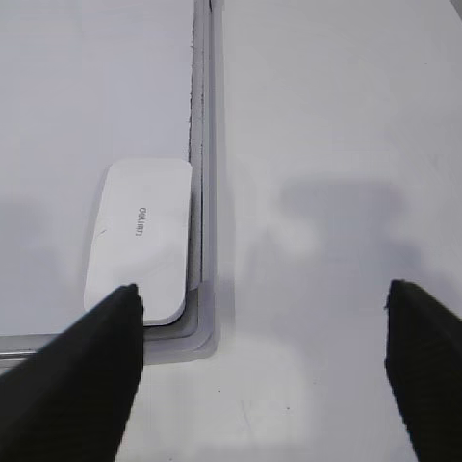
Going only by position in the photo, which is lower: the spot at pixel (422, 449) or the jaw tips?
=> the spot at pixel (422, 449)
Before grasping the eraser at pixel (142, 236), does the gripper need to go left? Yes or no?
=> yes
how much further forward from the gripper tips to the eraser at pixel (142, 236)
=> 7 in
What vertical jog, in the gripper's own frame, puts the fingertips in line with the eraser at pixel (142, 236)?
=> 3 in down
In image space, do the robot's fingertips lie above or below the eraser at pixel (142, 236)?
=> below
